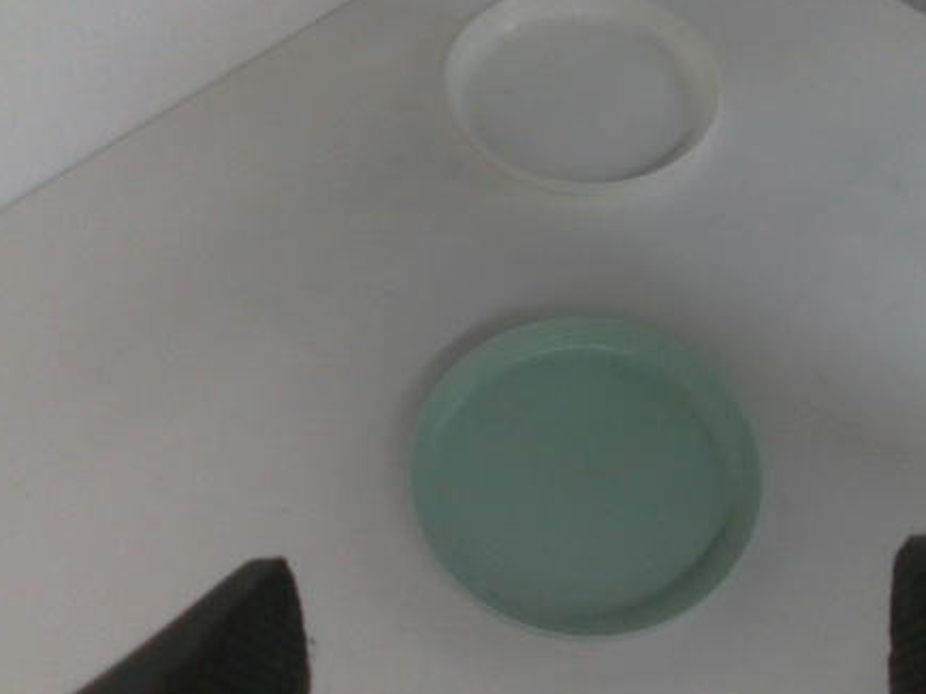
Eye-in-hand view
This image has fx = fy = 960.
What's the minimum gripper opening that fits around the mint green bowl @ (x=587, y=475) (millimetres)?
Just about 189 mm.
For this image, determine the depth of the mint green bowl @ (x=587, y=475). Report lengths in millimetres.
Its depth is about 541 mm.
